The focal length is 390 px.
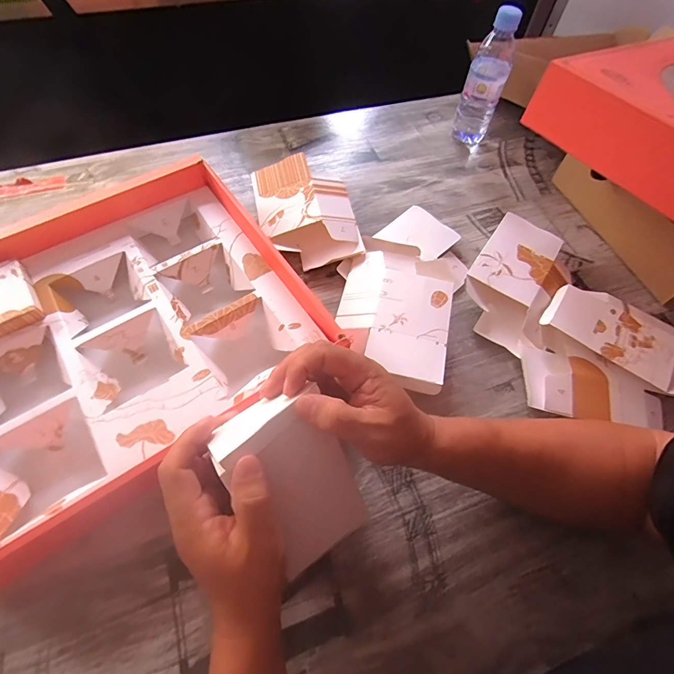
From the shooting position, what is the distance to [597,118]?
395 millimetres

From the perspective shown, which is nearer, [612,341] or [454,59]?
[612,341]

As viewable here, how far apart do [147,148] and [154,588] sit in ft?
1.965

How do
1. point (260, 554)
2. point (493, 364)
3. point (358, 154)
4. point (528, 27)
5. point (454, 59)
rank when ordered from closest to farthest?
point (260, 554), point (493, 364), point (358, 154), point (454, 59), point (528, 27)

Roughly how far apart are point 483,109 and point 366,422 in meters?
0.570

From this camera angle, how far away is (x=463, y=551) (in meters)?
0.362

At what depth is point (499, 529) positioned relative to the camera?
0.371 m

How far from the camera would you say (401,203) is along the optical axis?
57.6 centimetres

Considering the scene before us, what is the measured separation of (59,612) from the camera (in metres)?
0.336

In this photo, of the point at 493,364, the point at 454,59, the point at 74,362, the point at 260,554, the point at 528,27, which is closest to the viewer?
the point at 260,554

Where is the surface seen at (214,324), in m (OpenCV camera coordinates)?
(-0.132, -0.014, 0.422)

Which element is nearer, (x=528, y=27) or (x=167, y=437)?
(x=167, y=437)

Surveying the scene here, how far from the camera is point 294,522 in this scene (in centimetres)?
33.5

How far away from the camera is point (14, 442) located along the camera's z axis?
0.373 meters

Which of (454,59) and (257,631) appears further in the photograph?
(454,59)

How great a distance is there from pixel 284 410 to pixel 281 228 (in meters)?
0.307

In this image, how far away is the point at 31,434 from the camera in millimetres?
378

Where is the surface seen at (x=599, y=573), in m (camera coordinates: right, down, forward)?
(0.243, 0.218, 0.359)

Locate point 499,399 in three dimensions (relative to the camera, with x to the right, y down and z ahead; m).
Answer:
(0.183, 0.070, 0.432)

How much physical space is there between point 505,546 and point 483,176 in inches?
20.50

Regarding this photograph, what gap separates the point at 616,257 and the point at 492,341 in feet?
0.839

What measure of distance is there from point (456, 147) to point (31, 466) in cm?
71.2

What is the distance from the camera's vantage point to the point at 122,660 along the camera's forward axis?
1.063 feet
